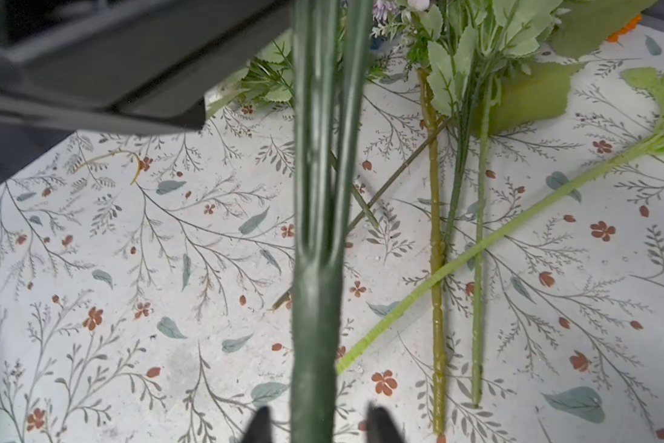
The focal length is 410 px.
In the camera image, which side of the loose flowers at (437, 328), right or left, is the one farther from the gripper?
Right
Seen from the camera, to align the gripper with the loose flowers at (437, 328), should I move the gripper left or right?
Right
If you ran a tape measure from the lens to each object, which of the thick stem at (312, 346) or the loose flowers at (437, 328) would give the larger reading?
The loose flowers
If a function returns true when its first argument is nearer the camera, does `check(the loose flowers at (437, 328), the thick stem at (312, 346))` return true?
No
